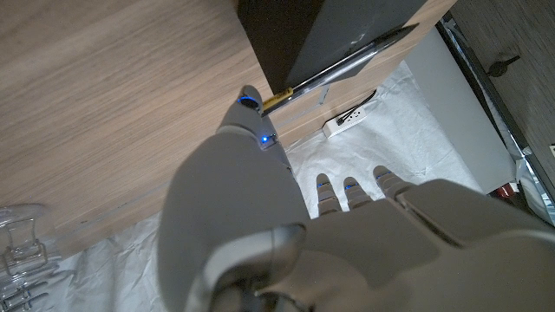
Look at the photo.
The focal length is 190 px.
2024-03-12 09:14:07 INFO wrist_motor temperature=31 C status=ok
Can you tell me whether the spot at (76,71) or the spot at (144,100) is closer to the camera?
Depth-wise, of the spot at (76,71) and the spot at (144,100), the nearer is the spot at (76,71).

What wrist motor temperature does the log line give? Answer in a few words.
31 C

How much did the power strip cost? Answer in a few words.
Can't tell from the photo.

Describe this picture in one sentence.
A grey robot hand with small blue lights reaches over the edge of a wooden surface, near a dark box-like object and a thin item with a yellow part, with a white power strip on pale sheeting below.

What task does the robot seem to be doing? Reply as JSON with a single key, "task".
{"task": "reaching toward a thin item at the edge of a wooden surface"}

